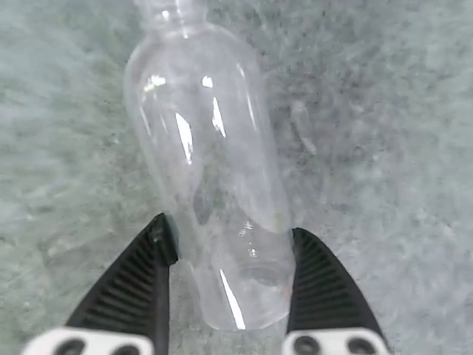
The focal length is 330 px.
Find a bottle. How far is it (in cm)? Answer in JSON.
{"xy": [196, 107], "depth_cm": 13.8}
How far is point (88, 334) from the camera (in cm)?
7.7
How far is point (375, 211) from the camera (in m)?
0.180
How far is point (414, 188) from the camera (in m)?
0.180
